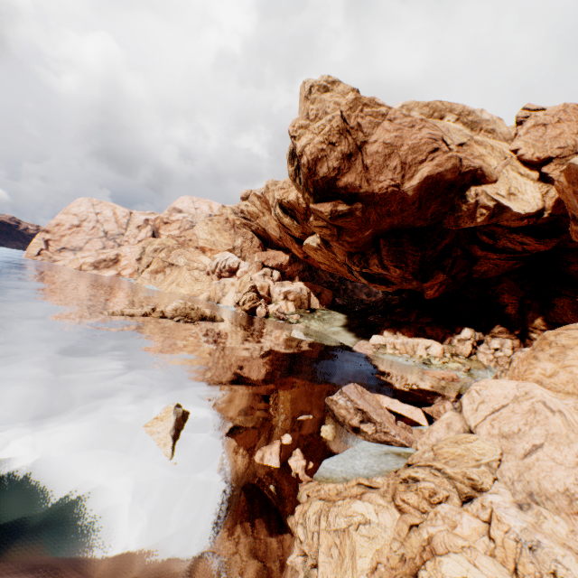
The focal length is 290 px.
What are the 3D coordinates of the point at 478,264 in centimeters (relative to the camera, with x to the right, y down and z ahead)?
(2895, -380, 4422)

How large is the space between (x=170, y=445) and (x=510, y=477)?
37.9ft

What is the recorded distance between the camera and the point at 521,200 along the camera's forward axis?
34469 millimetres

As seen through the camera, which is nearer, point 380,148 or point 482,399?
point 482,399

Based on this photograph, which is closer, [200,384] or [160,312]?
[200,384]

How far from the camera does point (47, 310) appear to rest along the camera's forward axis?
103 feet

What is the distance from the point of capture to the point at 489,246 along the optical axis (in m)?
39.9

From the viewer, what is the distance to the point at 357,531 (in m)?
7.19

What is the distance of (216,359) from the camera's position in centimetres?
2553

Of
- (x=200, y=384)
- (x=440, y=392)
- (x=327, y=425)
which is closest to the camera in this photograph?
(x=327, y=425)

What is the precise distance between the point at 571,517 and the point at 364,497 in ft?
15.1

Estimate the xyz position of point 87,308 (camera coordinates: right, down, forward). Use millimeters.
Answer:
(-25449, 2448, 36438)

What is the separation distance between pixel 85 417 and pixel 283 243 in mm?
66316

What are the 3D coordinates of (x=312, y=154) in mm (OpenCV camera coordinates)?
(3012, -16880, 36375)

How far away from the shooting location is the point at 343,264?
5422 cm

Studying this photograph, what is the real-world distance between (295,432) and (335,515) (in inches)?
313

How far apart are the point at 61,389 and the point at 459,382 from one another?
3931cm

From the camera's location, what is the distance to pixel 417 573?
6.02 metres

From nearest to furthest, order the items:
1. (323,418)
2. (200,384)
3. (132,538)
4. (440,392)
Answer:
(132,538)
(323,418)
(200,384)
(440,392)

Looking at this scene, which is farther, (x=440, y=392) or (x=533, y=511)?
(x=440, y=392)

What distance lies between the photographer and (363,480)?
8.98 meters

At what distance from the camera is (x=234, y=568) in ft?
24.9

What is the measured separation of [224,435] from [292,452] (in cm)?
330
